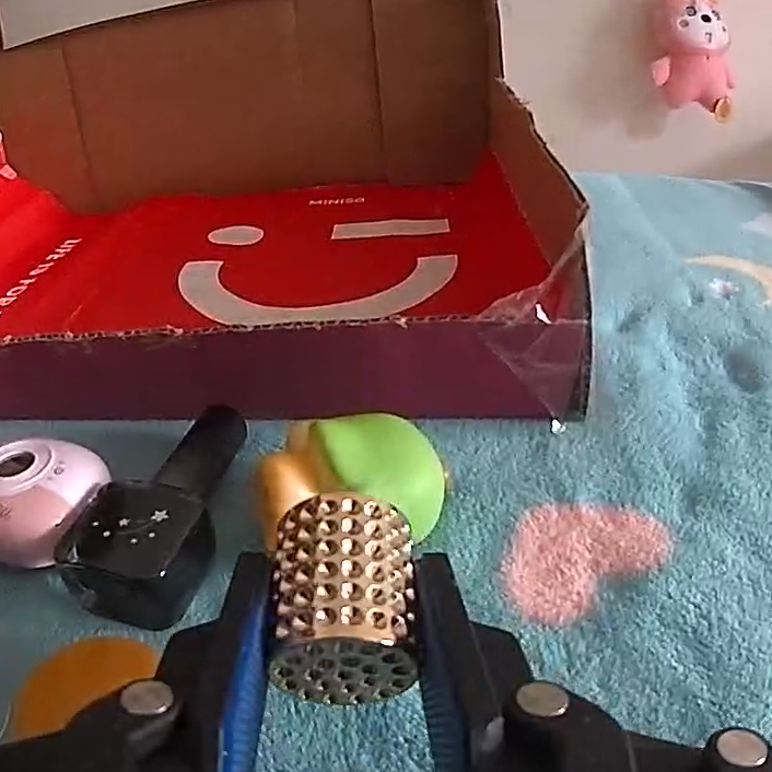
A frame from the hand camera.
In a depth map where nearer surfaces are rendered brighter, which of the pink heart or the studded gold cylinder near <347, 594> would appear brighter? the studded gold cylinder
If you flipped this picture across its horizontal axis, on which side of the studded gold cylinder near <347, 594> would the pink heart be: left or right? right
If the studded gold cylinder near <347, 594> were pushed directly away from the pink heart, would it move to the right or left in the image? left
